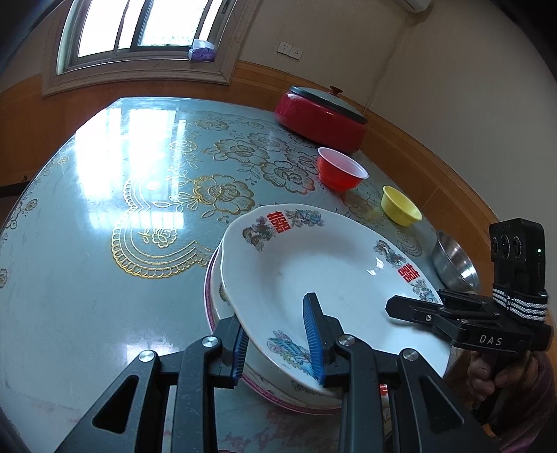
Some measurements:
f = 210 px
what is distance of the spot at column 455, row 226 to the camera 93.2 cm
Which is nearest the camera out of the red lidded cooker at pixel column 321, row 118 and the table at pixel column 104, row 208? the table
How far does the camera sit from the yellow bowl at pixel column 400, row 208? 38.7 cm
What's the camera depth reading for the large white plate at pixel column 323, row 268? 18.5 cm
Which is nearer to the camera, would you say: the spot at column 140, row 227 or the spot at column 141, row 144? the spot at column 140, row 227
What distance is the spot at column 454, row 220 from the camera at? 93.9 cm
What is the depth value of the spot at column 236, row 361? 7.2 cm
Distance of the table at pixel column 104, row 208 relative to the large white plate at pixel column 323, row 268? 26.0 cm
